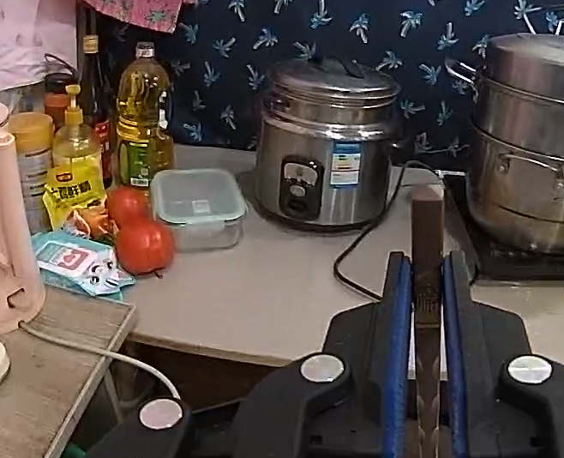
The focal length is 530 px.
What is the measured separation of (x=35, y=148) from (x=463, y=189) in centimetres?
77.4

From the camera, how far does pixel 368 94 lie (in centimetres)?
81.6

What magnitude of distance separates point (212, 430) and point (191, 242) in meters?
0.755

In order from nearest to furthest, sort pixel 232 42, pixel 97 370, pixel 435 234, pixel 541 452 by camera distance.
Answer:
pixel 541 452, pixel 435 234, pixel 97 370, pixel 232 42

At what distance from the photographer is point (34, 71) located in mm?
923

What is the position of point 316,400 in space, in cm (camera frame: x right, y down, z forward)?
(0.4, 2.6, 7.7)

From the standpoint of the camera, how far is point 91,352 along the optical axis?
58.0 centimetres

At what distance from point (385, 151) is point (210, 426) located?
82.5 cm

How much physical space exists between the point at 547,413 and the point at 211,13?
111.8 cm

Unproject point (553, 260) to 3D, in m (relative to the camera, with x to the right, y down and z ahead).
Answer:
(0.425, 0.062, 0.763)

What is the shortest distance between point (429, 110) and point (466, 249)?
1.221 feet

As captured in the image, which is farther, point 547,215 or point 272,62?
point 272,62

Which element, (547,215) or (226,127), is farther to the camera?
(226,127)

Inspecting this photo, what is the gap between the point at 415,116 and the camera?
110.1 cm

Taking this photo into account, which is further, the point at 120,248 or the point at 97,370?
the point at 120,248

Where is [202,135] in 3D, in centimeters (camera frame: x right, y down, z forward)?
(-19.2, -21.2, 123.4)

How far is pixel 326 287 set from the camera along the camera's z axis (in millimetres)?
773

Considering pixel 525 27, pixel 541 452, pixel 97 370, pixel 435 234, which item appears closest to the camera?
pixel 541 452

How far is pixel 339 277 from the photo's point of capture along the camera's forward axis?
2.609ft

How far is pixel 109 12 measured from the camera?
0.974 m

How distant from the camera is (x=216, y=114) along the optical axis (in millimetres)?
1200

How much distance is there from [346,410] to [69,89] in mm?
839

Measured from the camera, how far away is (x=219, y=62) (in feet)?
3.657
